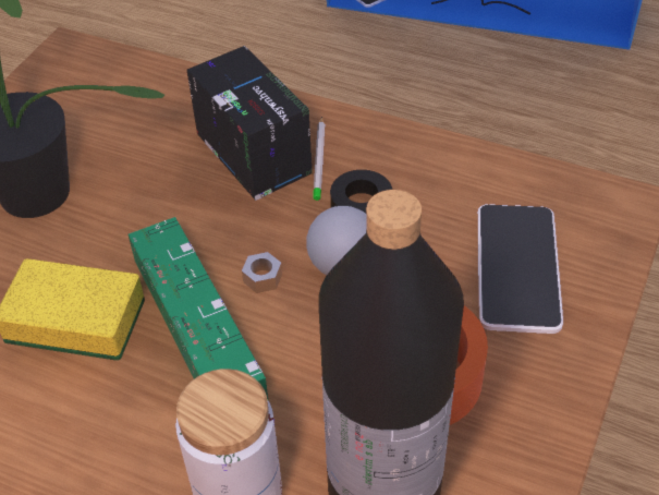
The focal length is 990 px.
Find the real distance, not the image one, between the pencil near (318,160) and the nut near (259,265). Answer in inches. Roughly is fine.
Answer: 6 in
Is it the nut near (259,265) or the bottle near (388,372) that's farther from the camera?
Answer: the nut
Who is nearer to the camera, the pencil near (318,160) or the ball near (334,236)?
Answer: the ball
Estimate how far from the lens point (368,209) is. Answer in inches. Roughly is fine.
Answer: 21 in
What is the Euclidean distance between the ball near (334,236) and the bottle near (388,372) (inches)? Roughly is fine.
Answer: 12 in
With point (0,170) as zero, what's the depth of point (171,5) (inches)? Roughly is fine.
Answer: 57 in
